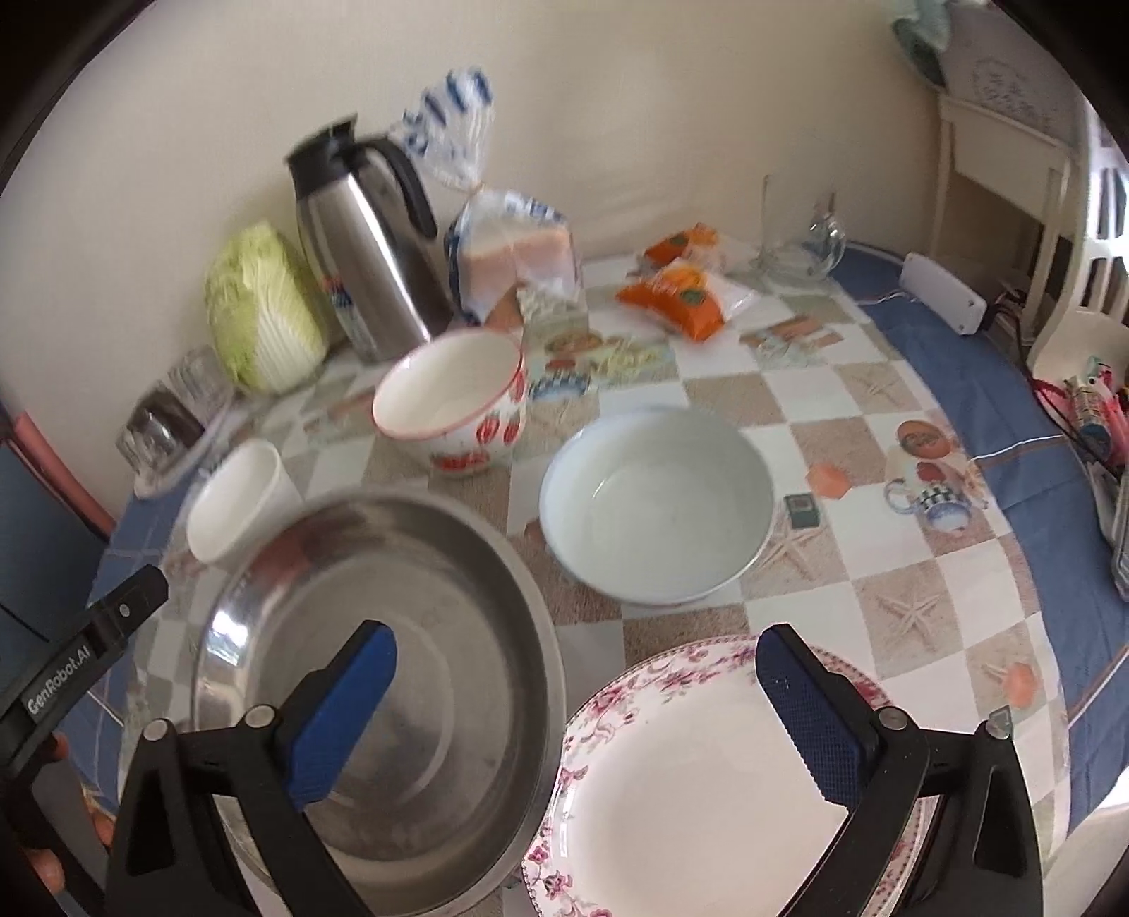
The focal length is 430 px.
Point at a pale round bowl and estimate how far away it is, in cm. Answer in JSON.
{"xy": [656, 501], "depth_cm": 23.4}
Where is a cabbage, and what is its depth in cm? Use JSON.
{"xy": [268, 310], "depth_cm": 35.2}
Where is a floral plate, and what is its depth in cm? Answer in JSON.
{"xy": [688, 803], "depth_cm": 15.7}
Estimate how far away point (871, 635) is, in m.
0.183
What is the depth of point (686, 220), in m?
0.448
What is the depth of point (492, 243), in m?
0.331
